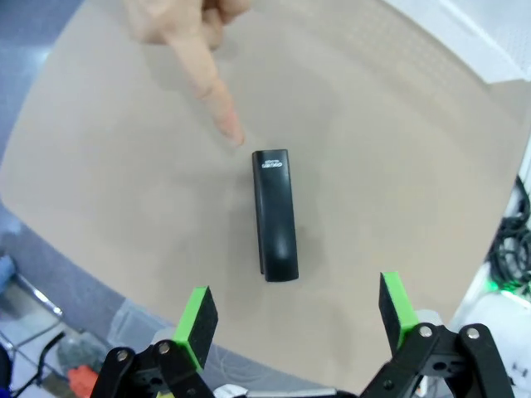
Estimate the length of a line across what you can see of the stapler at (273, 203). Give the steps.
Real size: about 11.0 cm
Edges: (269, 150), (280, 282)
Apparent size = sqrt((280 - 269)^2 + (282 - 150)^2) = 132 px
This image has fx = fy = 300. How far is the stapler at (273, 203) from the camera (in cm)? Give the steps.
Depth = focal length * real size / apparent size = 300 * 11.0 / 132 = 25.0 cm
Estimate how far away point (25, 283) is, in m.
1.166
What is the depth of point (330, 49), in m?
0.282
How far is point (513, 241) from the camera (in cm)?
44.7
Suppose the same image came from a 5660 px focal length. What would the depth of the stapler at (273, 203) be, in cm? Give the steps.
Depth = focal length * real size / apparent size = 5660 * 11.0 / 132 = 471.7 cm
